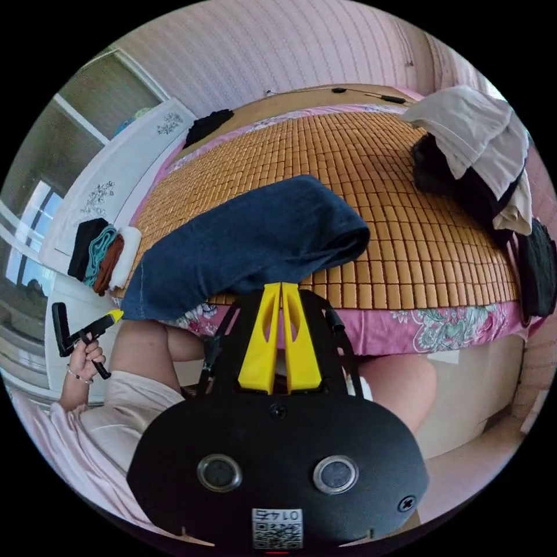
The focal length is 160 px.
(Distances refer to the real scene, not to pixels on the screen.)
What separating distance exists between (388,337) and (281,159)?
22.59 inches

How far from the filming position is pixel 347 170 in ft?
1.134

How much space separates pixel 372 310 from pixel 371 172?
0.344m

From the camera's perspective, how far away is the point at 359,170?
1.082 feet

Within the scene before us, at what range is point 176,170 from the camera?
32.35 inches

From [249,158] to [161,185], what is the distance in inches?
30.63

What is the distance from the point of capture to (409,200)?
26.5 centimetres

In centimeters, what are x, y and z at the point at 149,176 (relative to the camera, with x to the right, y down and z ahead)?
(-108.4, -91.0, 92.3)

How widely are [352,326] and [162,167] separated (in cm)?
173.7

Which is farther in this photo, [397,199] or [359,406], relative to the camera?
[397,199]

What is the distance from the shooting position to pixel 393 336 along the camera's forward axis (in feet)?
0.728

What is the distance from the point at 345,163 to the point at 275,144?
1.039 feet

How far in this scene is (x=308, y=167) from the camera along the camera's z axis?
395mm

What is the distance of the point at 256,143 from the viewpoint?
55.5cm

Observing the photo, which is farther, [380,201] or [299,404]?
[380,201]

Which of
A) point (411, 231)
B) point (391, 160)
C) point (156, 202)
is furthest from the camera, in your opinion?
point (156, 202)

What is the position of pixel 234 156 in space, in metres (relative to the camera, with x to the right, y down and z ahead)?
(-0.192, -0.548, 0.560)

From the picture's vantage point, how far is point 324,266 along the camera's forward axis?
0.265m

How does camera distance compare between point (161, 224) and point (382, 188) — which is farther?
point (161, 224)

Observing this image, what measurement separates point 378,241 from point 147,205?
1264mm

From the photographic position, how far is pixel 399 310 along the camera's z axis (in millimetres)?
225

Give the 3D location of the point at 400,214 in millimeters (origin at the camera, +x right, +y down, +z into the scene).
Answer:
(249, -143, 262)

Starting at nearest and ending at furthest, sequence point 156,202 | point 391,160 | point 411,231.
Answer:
1. point 411,231
2. point 391,160
3. point 156,202
